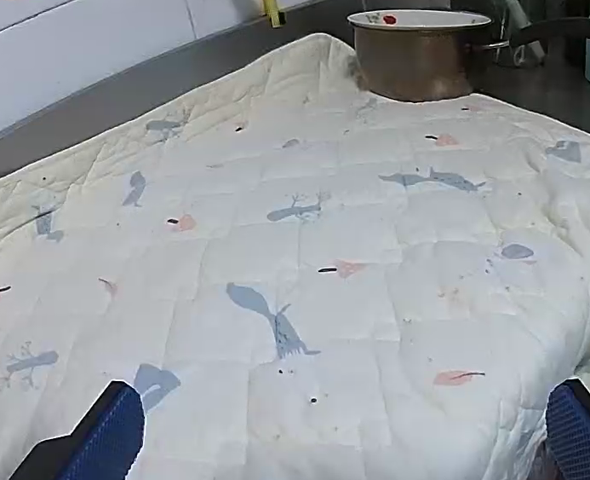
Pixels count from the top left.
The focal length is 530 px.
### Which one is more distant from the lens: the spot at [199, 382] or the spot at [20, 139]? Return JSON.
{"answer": "spot at [20, 139]"}

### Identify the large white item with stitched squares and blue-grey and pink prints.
It is a quilted blanket or pad.

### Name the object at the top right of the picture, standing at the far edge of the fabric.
A metal pot

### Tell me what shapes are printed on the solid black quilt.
The quilt is white, with animal and leaf-like shapes

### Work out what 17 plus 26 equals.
43

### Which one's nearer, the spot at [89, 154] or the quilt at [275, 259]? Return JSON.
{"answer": "quilt at [275, 259]"}

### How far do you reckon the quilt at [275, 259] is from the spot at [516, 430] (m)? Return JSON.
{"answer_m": 0.218}

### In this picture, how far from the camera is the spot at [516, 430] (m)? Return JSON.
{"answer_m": 0.264}

